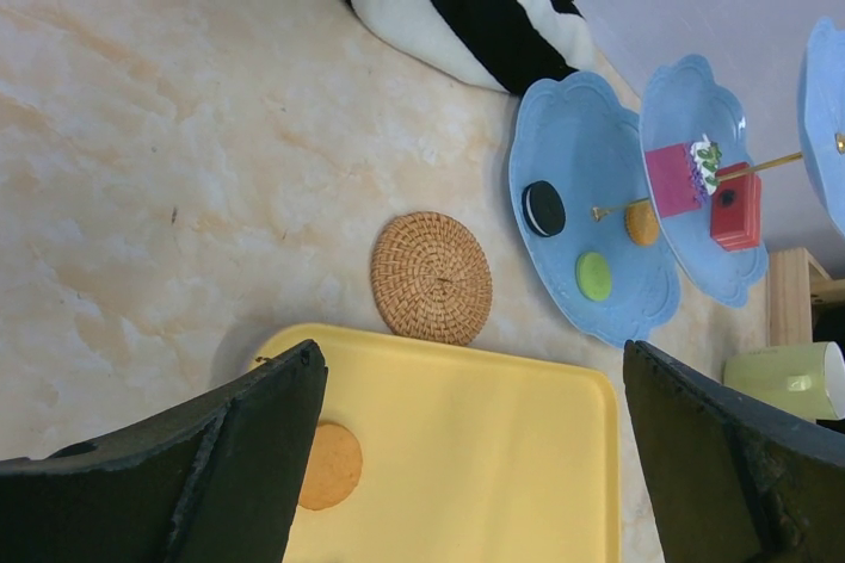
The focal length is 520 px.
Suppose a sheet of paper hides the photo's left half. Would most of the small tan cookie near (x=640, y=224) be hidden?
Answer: No.
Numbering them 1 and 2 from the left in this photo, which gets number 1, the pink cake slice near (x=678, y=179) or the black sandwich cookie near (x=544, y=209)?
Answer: The black sandwich cookie.
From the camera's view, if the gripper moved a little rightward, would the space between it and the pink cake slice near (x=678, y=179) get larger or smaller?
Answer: Smaller.
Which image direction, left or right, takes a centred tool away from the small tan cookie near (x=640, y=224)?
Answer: Left.
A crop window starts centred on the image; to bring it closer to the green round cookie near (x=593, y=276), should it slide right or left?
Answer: Right.
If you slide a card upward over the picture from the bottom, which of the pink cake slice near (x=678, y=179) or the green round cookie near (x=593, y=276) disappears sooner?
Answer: The green round cookie.
